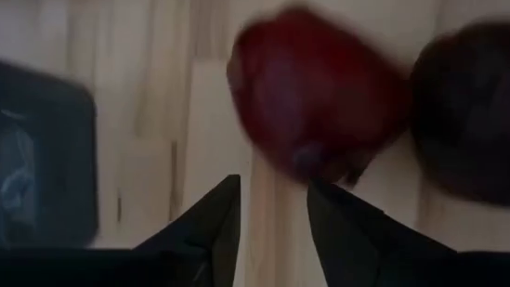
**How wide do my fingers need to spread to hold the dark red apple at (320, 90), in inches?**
3 in

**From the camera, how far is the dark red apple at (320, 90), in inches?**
5 in

